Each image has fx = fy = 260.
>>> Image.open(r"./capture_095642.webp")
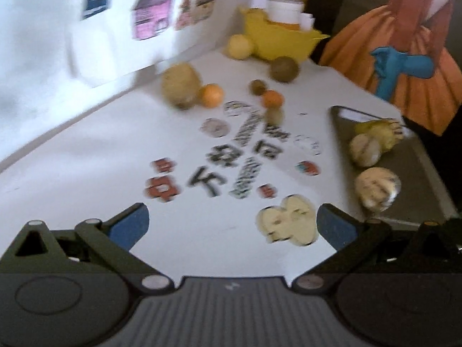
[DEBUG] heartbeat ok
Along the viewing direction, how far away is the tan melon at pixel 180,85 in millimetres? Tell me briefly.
About 322 mm from the camera.

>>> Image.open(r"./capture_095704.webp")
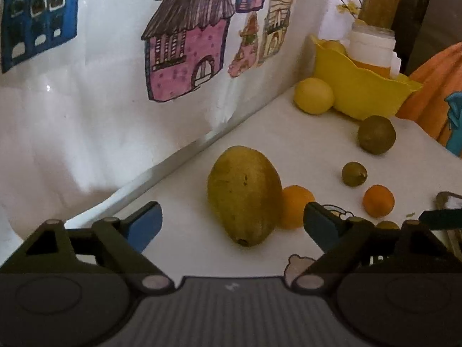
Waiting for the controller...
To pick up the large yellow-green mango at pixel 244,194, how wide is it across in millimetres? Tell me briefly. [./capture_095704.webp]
Just about 52 mm.

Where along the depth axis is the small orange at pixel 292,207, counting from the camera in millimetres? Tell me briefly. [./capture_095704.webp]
About 188 mm from the camera.

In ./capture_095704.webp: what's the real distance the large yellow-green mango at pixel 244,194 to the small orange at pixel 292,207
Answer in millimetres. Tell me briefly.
Just about 48 mm.

